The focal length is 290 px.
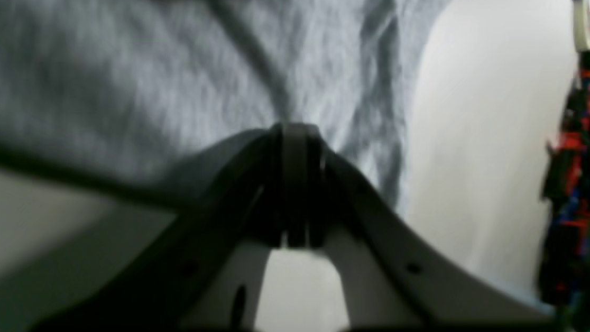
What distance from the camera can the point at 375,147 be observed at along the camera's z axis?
0.506 ft

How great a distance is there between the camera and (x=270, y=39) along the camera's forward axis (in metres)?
0.10

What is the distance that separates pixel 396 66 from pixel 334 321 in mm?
142

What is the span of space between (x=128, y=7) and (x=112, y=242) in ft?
0.21

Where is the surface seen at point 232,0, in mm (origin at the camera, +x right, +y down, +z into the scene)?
(-20, -53, 94)

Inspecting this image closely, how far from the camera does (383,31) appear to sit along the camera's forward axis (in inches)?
5.69

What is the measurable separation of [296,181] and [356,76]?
0.07 m

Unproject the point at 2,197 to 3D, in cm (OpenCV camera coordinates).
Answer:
(-6.7, 0.7, 6.7)

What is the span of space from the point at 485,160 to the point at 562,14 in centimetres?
32.0

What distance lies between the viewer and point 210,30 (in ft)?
0.30

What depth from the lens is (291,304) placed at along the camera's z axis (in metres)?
0.13

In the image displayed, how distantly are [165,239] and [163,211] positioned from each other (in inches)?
1.12

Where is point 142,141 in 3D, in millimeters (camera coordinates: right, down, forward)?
(-43, -7, 84)

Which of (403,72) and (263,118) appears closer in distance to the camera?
(263,118)

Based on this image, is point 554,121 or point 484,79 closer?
point 484,79

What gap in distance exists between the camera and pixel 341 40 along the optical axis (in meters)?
0.13

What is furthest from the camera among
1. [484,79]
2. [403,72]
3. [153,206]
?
[484,79]

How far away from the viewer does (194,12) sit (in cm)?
8.8

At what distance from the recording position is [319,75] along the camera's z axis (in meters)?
0.12

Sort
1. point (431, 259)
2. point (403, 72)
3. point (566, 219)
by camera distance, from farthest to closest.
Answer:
1. point (566, 219)
2. point (403, 72)
3. point (431, 259)

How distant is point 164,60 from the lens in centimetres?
8.4

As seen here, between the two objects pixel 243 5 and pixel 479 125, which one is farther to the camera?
pixel 479 125

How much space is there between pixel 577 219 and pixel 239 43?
0.69 metres
